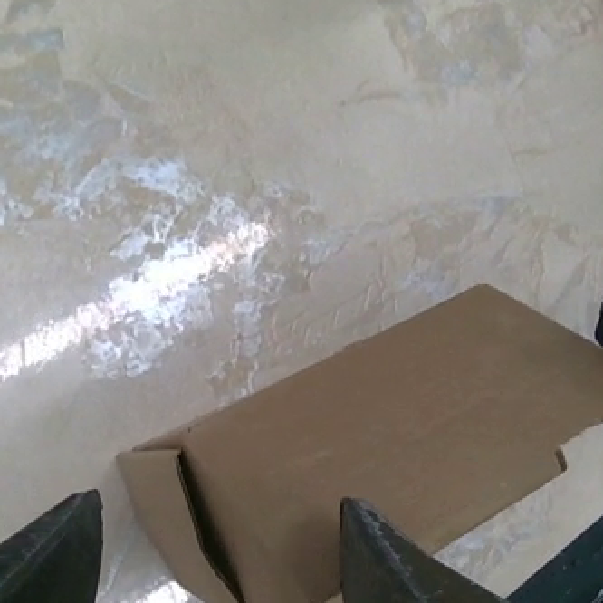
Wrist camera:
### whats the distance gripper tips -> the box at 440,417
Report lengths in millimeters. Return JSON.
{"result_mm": 66}

